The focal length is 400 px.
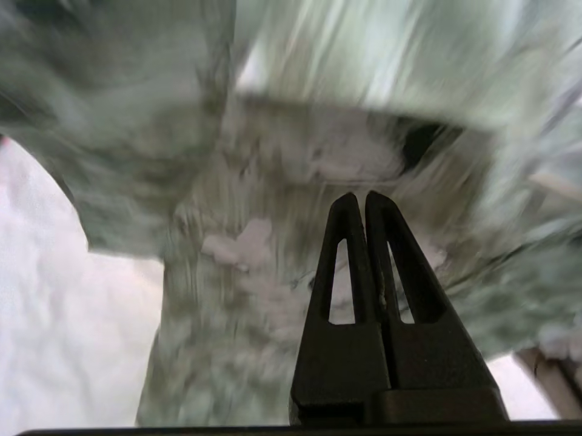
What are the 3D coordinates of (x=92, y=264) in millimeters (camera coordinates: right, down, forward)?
(-276, 65, 572)

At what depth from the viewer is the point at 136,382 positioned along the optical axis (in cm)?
50.8

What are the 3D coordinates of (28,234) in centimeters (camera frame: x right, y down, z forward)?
(-35.8, 2.3, 56.9)

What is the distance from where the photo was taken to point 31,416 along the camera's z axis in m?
0.461

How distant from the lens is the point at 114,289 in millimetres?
563

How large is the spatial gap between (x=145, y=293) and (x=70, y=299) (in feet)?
0.297

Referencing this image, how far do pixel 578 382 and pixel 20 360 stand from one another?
165.8 cm

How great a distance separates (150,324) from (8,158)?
1.090ft

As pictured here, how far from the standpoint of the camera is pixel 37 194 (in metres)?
0.603

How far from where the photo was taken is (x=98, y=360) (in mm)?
510

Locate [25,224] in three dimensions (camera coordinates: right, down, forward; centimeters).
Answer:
(-36.5, 1.0, 57.6)

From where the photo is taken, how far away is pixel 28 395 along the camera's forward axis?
18.52 inches

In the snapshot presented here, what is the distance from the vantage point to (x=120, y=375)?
50.8cm

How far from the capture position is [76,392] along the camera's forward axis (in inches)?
19.08

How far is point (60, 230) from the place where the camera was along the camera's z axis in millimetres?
586
